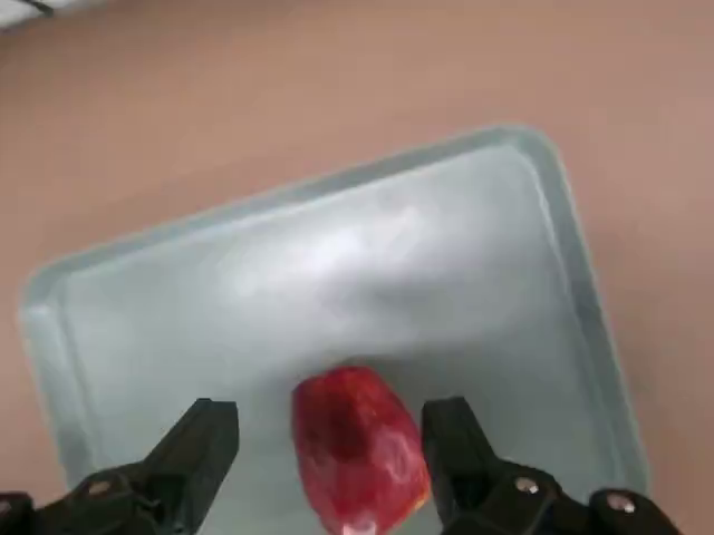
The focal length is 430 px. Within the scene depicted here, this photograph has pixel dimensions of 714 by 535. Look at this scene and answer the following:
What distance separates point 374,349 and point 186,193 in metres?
0.16

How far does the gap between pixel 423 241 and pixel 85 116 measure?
23.7 cm

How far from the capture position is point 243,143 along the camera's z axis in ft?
0.90

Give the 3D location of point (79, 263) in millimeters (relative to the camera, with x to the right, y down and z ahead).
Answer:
(-186, -6, 284)

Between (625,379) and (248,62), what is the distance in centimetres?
30.5

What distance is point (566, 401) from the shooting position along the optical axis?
0.850 ft

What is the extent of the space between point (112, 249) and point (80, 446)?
13.5 cm

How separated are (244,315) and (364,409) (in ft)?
0.35

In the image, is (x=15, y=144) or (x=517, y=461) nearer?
(x=517, y=461)

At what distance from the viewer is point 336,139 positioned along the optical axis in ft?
0.88

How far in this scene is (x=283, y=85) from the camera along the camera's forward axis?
0.27 meters

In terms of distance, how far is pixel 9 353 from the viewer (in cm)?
29.2

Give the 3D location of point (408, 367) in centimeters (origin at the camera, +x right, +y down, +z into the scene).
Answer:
(3.0, 5.9, 26.7)

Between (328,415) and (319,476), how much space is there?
0.096 feet

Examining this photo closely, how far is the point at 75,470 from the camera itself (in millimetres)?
288

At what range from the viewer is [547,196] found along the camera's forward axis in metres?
0.26

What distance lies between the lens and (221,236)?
0.28 metres

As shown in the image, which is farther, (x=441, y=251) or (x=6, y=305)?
(x=6, y=305)

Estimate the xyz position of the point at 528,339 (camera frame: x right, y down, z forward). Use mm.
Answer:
(101, 41, 260)

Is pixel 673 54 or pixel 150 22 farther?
pixel 150 22

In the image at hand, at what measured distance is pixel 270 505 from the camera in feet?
0.91
